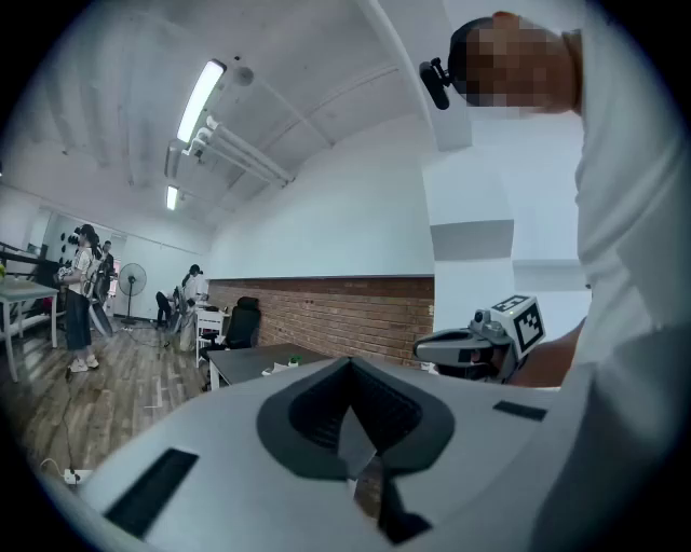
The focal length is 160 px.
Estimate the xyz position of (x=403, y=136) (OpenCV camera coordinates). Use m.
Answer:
(0.518, -1.280, 1.161)

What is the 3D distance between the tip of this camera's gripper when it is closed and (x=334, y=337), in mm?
1301

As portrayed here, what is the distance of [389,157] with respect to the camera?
1199 mm

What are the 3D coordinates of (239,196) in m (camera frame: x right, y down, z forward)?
(-2.262, -1.699, 2.876)

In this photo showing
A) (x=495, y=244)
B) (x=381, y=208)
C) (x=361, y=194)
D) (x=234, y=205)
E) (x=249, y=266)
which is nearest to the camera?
(x=495, y=244)

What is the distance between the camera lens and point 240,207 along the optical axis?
10.450 feet

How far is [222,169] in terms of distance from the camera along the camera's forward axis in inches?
83.53

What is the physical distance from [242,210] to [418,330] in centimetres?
380.5

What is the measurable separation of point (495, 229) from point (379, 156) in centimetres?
116.1

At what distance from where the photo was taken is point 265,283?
6.841 ft

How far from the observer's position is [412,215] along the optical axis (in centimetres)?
100.4

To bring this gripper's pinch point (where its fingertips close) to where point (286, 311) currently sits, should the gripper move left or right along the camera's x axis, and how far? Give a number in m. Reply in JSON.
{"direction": "left", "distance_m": 0.665}

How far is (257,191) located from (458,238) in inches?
133.35

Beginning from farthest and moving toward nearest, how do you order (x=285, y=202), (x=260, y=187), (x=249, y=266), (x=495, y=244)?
1. (x=260, y=187)
2. (x=249, y=266)
3. (x=285, y=202)
4. (x=495, y=244)

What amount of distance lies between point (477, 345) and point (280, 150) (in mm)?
2710

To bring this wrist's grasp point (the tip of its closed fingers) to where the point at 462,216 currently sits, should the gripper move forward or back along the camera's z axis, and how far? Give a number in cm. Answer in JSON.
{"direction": "forward", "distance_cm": 54.0}

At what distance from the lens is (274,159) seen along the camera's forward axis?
1.97 metres

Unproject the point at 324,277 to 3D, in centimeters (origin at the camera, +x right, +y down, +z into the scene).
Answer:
(-18.7, 0.7, 138.6)

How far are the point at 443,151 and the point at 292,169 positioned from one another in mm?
2133

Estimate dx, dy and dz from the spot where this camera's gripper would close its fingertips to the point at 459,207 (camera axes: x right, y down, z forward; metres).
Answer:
(0.542, -0.391, 0.553)

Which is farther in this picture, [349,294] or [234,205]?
[234,205]

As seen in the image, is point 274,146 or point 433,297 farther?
point 274,146

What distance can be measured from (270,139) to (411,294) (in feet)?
8.15

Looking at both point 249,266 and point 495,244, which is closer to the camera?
point 495,244

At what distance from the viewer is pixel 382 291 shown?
46.14 inches

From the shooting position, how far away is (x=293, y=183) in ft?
6.49

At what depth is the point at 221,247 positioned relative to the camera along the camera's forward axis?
3336 millimetres
